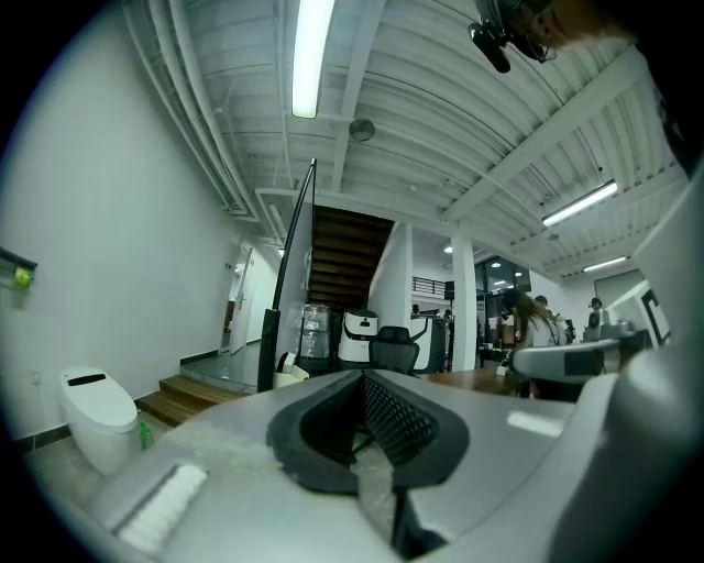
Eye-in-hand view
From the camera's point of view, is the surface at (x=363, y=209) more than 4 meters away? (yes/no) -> No.
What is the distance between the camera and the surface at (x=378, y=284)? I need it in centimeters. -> 298.7 centimeters.
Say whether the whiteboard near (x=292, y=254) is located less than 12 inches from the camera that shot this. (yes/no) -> No.
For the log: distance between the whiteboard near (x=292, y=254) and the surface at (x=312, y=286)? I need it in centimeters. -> 288.0 centimeters.
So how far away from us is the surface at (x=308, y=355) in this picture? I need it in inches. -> 92.8 inches.
